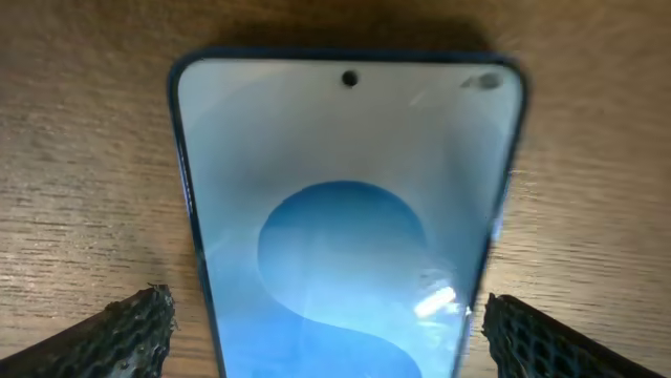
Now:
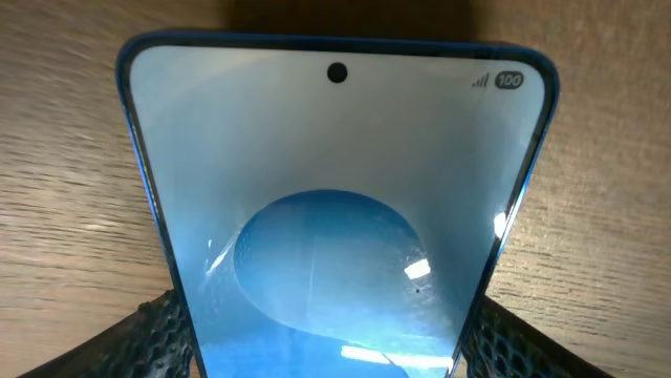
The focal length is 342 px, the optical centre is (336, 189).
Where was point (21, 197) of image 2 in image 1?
out of view
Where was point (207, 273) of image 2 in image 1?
moved
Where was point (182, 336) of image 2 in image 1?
on the gripper
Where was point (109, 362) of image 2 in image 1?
on the gripper
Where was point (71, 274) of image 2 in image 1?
out of view
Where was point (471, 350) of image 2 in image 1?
on the gripper
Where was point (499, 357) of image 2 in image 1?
on the gripper
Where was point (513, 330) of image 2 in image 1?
on the gripper
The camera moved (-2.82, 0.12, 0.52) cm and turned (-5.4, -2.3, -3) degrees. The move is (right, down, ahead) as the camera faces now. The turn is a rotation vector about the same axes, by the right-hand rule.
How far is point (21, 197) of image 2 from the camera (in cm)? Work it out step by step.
Match in image 1: out of view, so can't triangulate
Depth by eye ≈ 9.7 cm
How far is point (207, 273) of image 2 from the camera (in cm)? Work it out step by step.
Match in image 1: it moved, so can't triangulate
Depth by eye ≈ 8.1 cm
